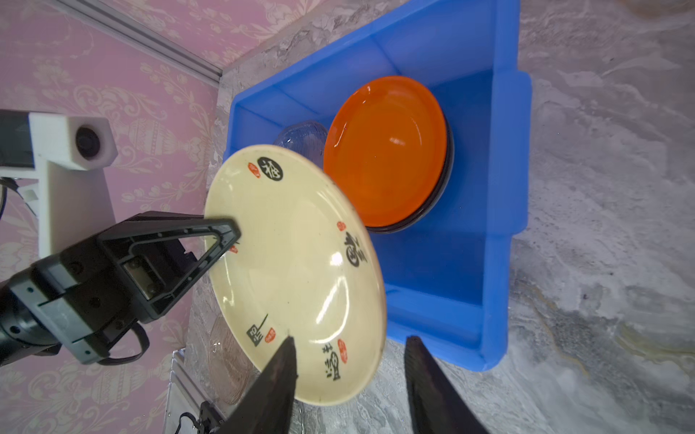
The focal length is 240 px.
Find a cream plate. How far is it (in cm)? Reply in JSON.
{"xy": [298, 281], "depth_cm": 17.0}
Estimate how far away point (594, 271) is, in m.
0.18
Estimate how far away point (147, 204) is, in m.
0.61
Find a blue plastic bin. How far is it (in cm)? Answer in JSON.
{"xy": [445, 42], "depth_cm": 21.5}
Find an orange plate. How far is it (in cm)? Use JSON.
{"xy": [384, 154], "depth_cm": 27.3}
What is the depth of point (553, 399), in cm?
19.2
